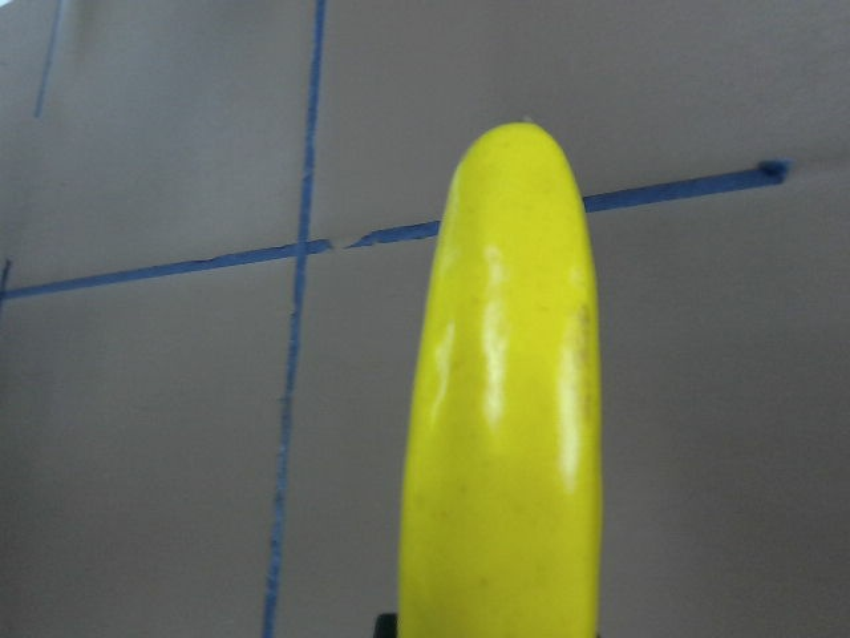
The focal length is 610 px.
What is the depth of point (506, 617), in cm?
10.8
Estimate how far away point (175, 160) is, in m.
0.55
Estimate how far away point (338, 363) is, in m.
0.41
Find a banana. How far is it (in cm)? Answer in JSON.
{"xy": [502, 472], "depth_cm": 11.4}
